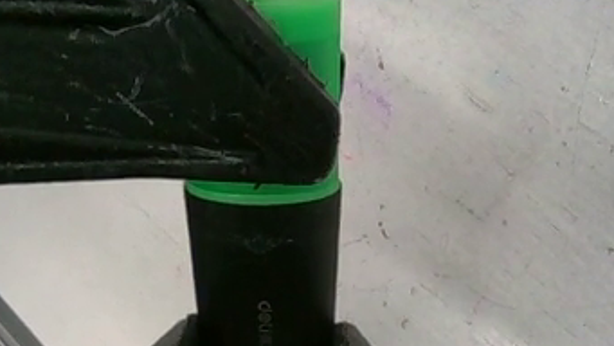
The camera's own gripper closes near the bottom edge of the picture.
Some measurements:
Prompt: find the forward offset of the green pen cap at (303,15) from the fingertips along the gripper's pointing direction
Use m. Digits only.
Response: 0.014

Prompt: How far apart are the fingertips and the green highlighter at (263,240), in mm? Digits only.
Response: 32

